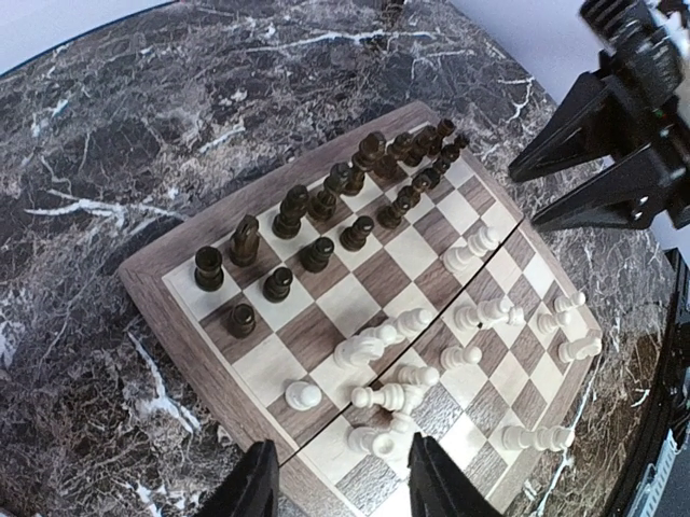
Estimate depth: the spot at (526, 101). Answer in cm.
43.7
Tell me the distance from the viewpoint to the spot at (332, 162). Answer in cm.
25.7
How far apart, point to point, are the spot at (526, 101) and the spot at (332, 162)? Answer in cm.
35.7
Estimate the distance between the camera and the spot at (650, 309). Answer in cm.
37.7
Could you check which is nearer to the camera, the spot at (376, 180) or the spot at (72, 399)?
spot at (72, 399)
